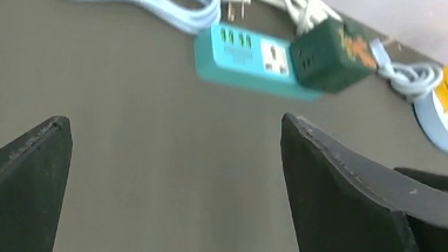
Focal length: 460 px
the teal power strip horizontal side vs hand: Right.
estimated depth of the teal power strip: 44 centimetres.
